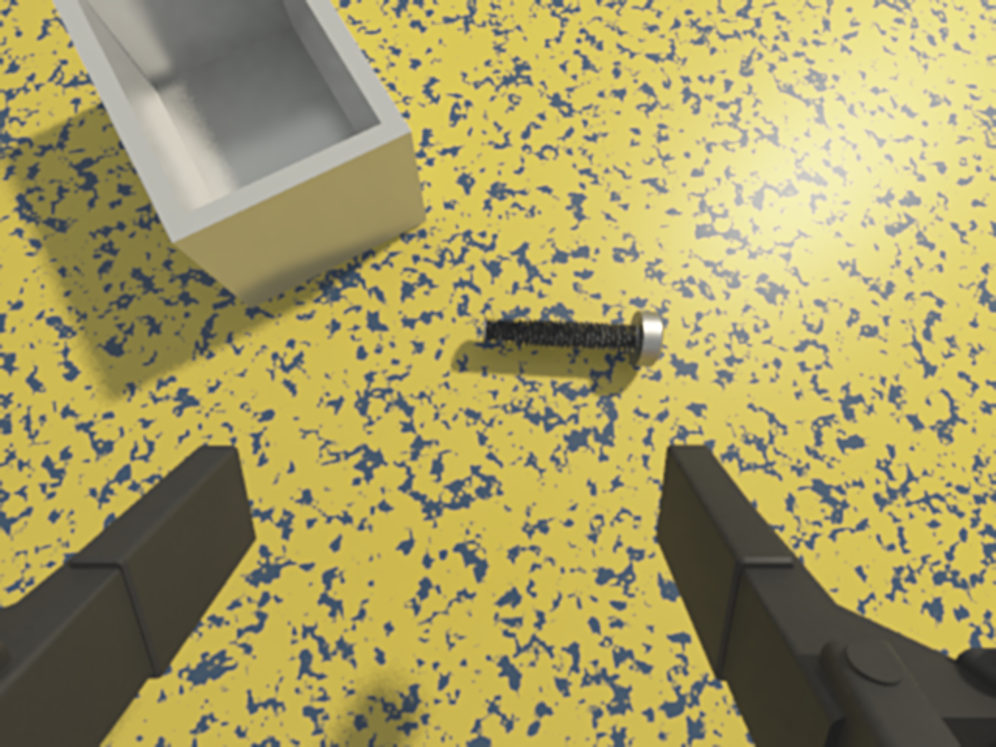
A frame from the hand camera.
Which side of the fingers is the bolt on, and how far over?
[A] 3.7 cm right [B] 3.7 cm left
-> [A] 3.7 cm right
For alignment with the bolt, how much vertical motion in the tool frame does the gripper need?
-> 0.8 cm up
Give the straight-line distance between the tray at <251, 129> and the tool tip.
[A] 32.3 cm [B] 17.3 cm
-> [B] 17.3 cm
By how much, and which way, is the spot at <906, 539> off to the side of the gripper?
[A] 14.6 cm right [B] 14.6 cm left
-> [A] 14.6 cm right
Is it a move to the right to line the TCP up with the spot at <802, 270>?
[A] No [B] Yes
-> [B] Yes
